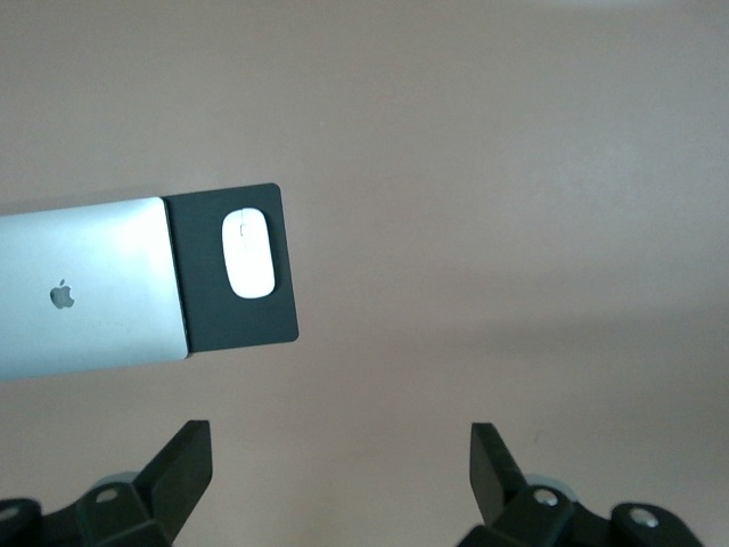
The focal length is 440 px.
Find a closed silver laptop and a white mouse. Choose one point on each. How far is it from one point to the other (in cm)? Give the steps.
Closed silver laptop: pixel (84, 292), depth ≈ 56.5 cm
White mouse: pixel (247, 252), depth ≈ 56.2 cm
Difference across the image ≈ 21.8 cm
Depth difference = 56.5 - 56.2 = 0.3 cm
Total distance = √(difference across the image² + depth difference²) = √(21.8² + 0.3²) = 21.8 cm
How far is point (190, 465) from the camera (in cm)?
13.4
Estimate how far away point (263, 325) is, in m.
0.58
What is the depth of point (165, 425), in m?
0.59
